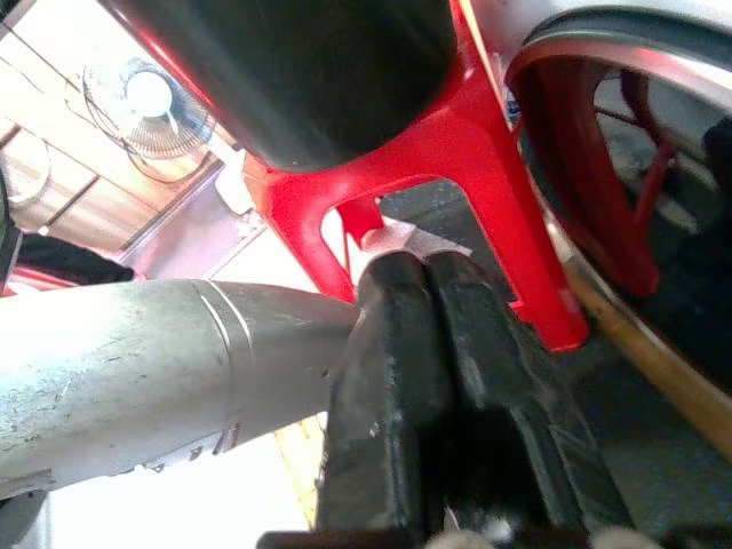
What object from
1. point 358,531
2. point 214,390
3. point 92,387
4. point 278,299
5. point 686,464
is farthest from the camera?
point 686,464

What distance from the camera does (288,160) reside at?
42.9 cm

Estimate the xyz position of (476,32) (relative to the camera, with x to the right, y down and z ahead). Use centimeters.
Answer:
(11.3, -24.4, 47.9)

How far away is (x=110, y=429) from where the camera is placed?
19.8cm

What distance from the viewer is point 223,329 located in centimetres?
24.0

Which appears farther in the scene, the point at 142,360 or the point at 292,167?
the point at 292,167

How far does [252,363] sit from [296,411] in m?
0.061

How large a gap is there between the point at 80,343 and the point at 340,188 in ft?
1.083

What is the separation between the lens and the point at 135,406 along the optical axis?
0.203 meters

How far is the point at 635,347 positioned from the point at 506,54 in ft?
1.678

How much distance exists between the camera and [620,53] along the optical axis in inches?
11.24

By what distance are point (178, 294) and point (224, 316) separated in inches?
1.03

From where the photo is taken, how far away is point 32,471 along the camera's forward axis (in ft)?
0.593

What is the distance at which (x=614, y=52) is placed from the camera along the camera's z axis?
11.38 inches

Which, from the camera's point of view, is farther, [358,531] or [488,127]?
[488,127]

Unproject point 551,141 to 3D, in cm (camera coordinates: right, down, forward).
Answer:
(19.3, -13.2, 48.3)

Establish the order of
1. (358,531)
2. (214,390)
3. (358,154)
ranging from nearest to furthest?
(358,531), (214,390), (358,154)

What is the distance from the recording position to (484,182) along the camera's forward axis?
0.471 metres

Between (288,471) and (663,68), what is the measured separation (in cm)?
91.4

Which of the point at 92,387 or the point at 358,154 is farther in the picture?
the point at 358,154

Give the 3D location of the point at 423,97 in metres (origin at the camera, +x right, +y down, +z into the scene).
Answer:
(0.049, -0.148, 0.402)

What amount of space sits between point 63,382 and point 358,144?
0.293 metres

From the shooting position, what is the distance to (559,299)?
0.619 m
